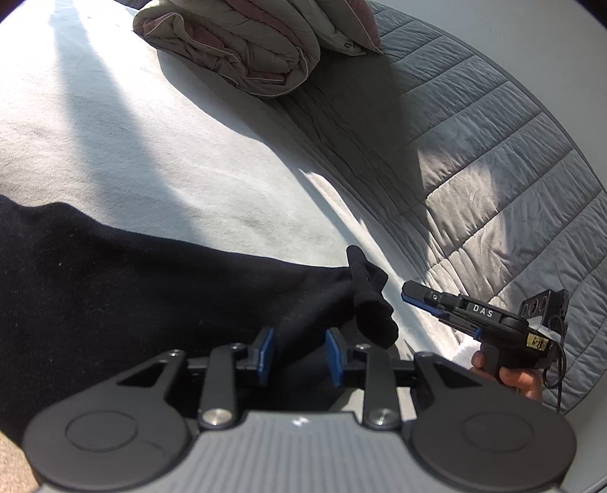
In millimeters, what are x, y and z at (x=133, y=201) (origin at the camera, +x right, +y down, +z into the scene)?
(-105, -42, 155)

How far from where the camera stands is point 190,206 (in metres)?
0.196

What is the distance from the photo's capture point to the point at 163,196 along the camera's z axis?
0.179 metres

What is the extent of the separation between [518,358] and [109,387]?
322 millimetres

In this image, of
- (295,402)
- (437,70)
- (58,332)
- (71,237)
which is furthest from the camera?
(437,70)

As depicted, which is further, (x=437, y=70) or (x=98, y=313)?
(x=437, y=70)

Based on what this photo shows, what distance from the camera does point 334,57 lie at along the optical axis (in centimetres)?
72.8

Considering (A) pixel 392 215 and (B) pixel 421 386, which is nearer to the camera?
(B) pixel 421 386

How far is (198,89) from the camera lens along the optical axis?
1.254 feet

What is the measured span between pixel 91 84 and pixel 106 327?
26.0cm

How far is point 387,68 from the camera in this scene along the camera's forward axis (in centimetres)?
67.5

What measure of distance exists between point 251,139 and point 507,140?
64.1cm

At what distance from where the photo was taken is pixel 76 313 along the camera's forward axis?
0.278 feet

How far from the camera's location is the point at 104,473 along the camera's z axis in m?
0.034

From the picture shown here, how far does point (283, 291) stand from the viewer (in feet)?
0.633

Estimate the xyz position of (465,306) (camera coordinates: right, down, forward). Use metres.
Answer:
(0.164, 0.038, 0.243)

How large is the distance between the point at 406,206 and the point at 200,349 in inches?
23.67
